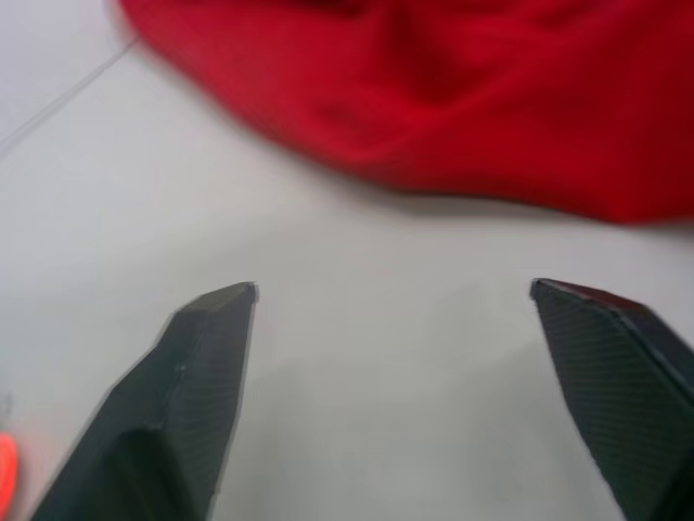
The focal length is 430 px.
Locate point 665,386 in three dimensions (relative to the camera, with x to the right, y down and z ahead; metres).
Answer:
(0.045, 0.018, 0.059)

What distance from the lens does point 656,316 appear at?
7.0 cm

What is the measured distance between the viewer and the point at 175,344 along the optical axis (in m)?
0.07

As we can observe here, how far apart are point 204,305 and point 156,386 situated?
0.069 feet

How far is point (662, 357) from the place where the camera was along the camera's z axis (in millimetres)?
62

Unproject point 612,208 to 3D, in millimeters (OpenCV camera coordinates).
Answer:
(78, -16, 124)

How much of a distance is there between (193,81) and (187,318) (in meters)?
0.18

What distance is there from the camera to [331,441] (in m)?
0.10

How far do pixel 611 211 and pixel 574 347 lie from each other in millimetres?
64

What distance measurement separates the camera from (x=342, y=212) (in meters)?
0.15

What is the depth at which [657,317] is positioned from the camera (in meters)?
0.07

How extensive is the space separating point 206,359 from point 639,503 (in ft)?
0.23

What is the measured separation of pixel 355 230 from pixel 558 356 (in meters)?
0.07

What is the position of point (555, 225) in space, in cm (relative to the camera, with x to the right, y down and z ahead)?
(6.4, -1.1, 13.0)

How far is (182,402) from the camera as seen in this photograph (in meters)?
0.06

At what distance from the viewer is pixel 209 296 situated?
0.292 ft

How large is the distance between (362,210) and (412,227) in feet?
0.06

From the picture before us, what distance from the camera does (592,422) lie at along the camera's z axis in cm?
7.5
